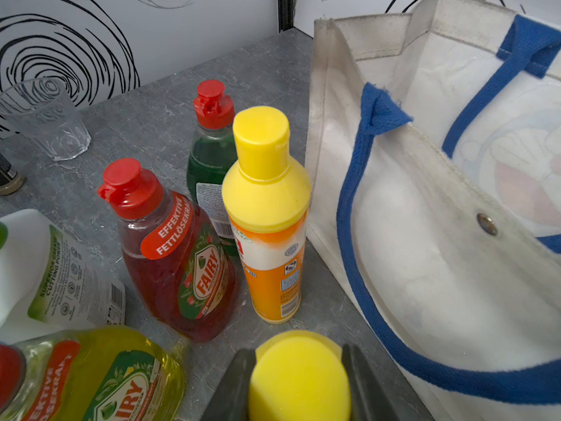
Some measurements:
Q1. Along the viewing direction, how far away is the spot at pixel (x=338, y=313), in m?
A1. 0.323m

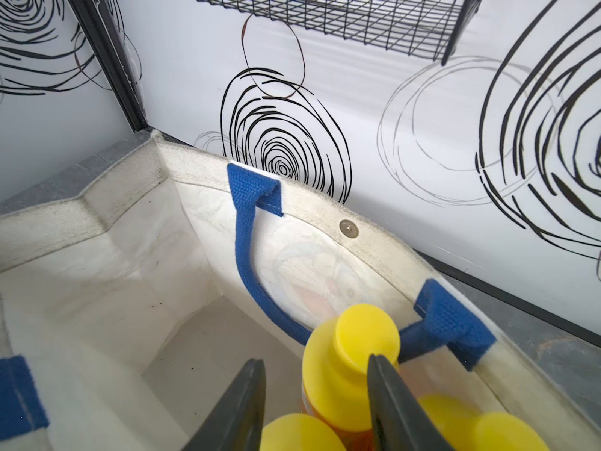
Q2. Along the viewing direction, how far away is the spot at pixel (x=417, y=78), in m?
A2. 0.307m

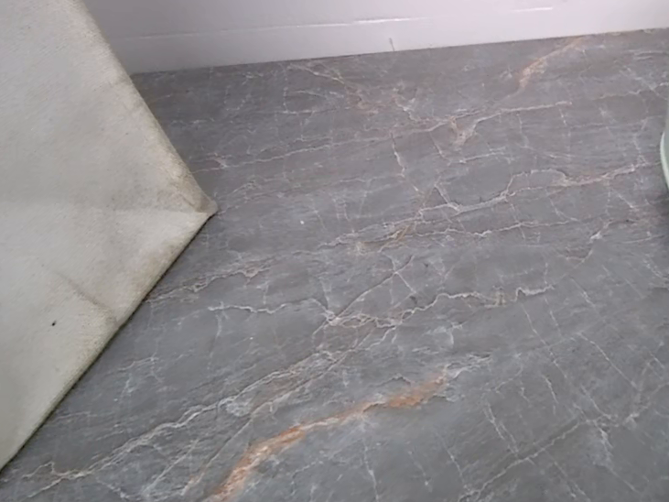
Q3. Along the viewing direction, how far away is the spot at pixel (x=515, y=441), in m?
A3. 0.209m

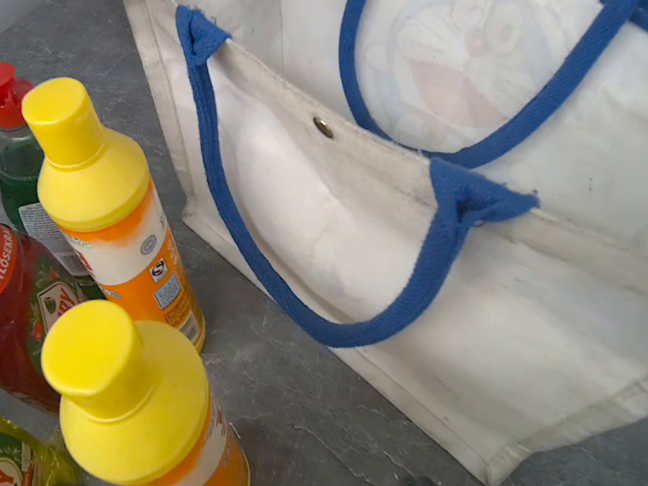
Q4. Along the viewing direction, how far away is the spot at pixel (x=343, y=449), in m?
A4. 0.345m

